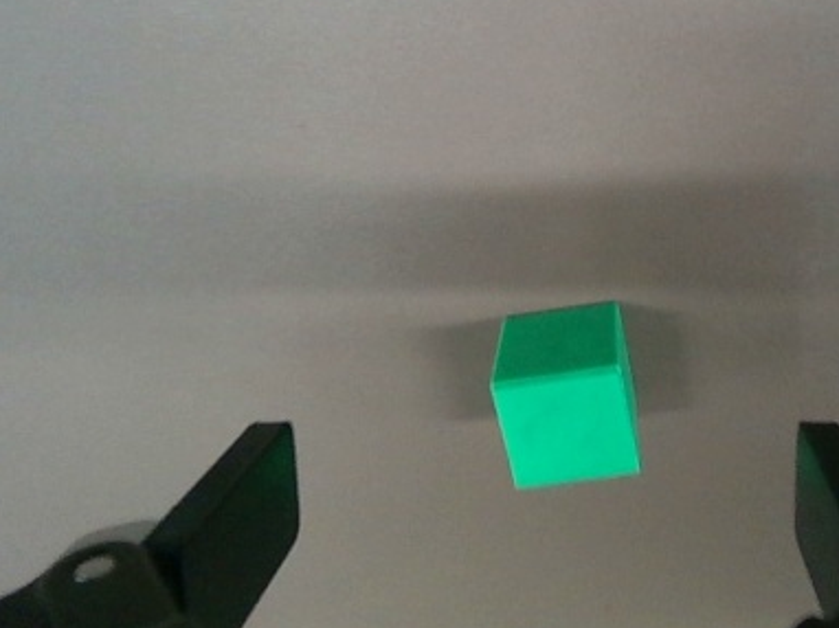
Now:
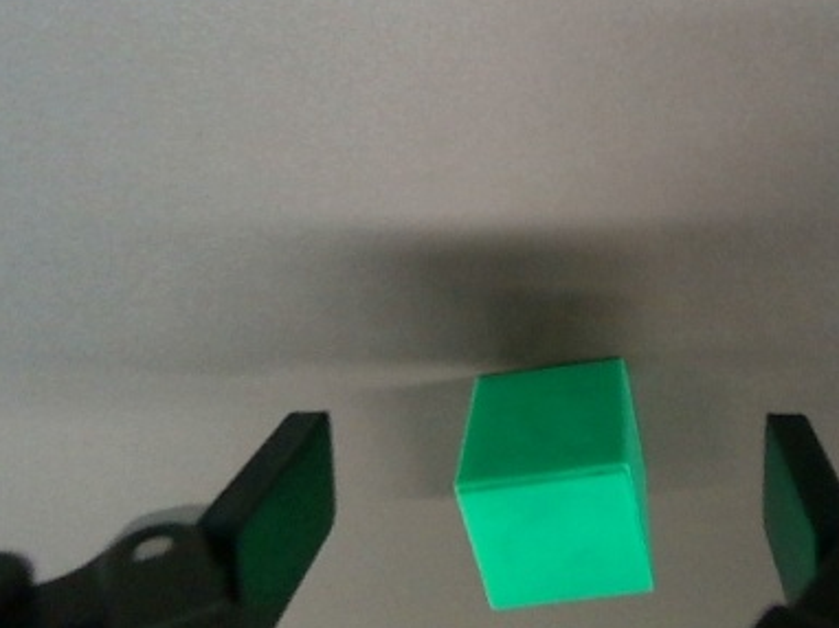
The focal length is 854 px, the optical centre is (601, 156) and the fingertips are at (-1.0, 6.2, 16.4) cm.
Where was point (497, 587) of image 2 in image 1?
[521, 468]
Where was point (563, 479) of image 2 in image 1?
[571, 378]
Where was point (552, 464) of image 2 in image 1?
[568, 365]
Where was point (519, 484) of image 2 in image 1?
[538, 381]
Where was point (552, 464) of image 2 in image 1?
[568, 365]
